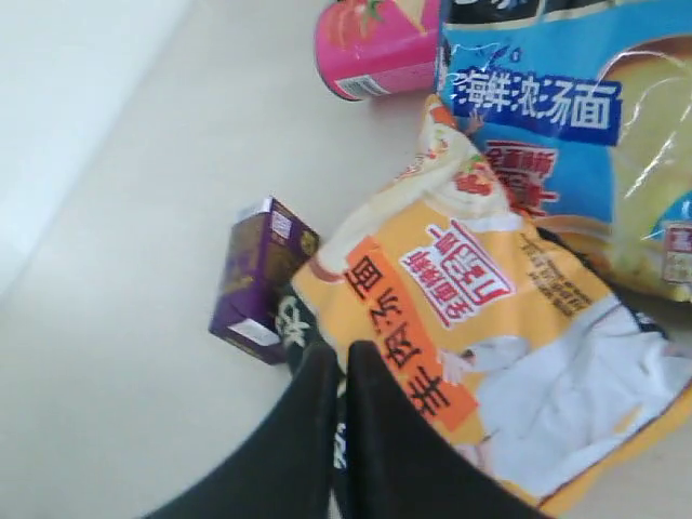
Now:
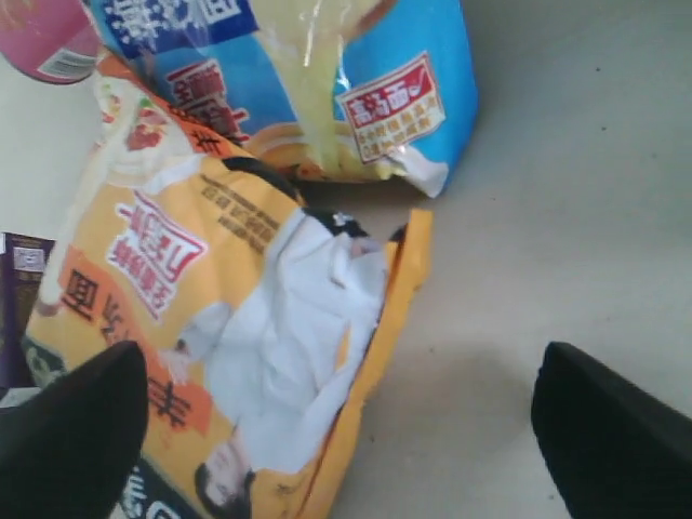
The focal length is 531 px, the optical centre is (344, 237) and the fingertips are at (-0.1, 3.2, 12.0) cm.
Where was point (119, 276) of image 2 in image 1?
[407, 278]
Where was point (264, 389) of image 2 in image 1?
[537, 420]
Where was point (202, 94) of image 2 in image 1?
[515, 166]
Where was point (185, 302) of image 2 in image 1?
[486, 324]
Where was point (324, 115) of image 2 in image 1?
[642, 229]
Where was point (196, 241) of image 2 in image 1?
[507, 282]
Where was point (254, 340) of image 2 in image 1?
[546, 379]
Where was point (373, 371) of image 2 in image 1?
[632, 450]
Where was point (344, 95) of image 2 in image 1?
[673, 222]
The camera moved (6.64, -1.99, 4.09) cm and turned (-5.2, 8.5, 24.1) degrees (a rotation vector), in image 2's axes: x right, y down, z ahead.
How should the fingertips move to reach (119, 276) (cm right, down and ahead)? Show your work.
Match in image 1: (407, 278)
Lens distortion: small
With the camera's turn undone = (407, 278) rotated by (5.2, -8.5, -24.1) degrees = (331, 218)
Shift in x = 331 - 119 = 212 px
Pixels from centre = 331 - 344 = -13 px
Depth = (focal length × move right - pixels from centre × move ahead) / shift = (531 × 6.64 - (-13) × 4.09) / 212 = (3525.84 - (-53.17)) / 212 = 3579.01 / 212 = 16.9 cm
Right of the camera = (x - centre x) × depth / focal length = (119 - 344) × 16.9 / 531 = -7.2 cm
Down from the camera = (y - centre y) × depth / focal length = (276 - 237) × 16.9 / 531 = 1.2 cm
From the fingertips = (right, down, depth) - fingertips = (-7.2, 1.2, 16.9) - (-0.1, 3.2, 12.0) = (-7.1, -2.0, 4.9) cm
If I closed now, would that point be between the fingertips? no
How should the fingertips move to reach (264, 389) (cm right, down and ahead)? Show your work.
Match in image 1: (537, 420)
Lens distortion: small
With the camera's turn undone = (537, 420) rotated by (5.2, -8.5, -24.1) degrees = (495, 290)
Shift in x = 495 - 264 = 231 px
Pixels from centre = 495 - 344 = 151 px
Depth = (focal length × move right - pixels from centre × move ahead) / shift = (531 × 6.64 - 151 × 4.09) / 231 = (3525.84 - 617.59) / 231 = 2908.25 / 231 = 12.6 cm
Right of the camera = (x - centre x) × depth / focal length = (264 - 344) × 12.6 / 531 = -1.9 cm
Down from the camera = (y - centre y) × depth / focal length = (389 - 237) × 12.6 / 531 = 3.6 cm
From the fingertips = (right, down, depth) - fingertips = (-1.9, 3.6, 12.6) - (-0.1, 3.2, 12.0) = (-1.8, 0.4, 0.6) cm
If I closed now, would that point be between the fingertips? yes
